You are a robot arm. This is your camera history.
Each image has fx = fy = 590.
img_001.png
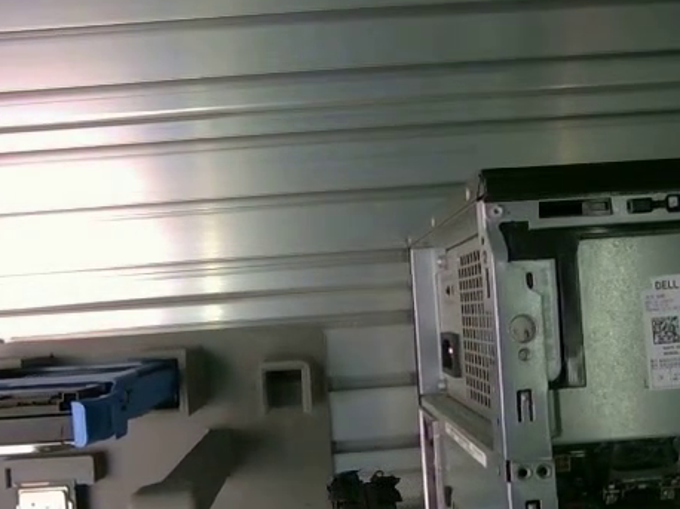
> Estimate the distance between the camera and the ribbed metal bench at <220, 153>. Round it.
0.38 metres
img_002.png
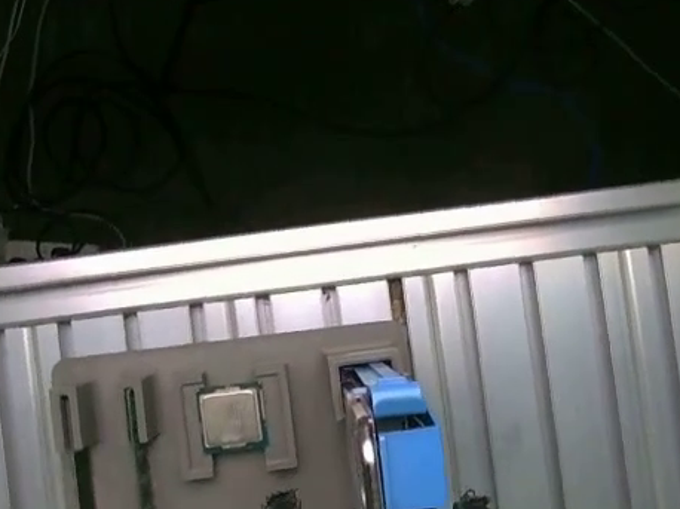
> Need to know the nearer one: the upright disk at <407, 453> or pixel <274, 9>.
The upright disk at <407, 453>
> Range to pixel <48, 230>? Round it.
1.17 metres
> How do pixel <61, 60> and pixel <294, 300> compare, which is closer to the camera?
Pixel <294, 300>
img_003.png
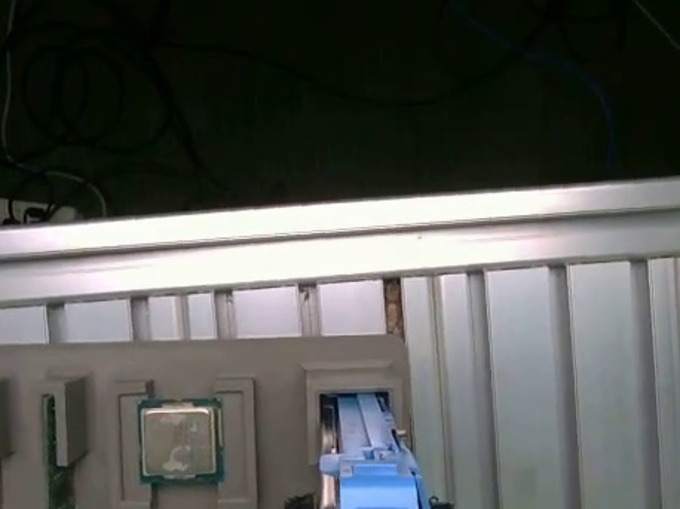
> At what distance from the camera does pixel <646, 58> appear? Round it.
1.14 metres
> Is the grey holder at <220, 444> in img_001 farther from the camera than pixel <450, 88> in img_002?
No
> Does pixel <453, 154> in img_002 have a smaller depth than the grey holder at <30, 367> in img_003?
No
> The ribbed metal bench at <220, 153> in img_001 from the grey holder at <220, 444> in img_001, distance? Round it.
0.18 metres
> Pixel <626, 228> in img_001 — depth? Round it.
0.22 metres
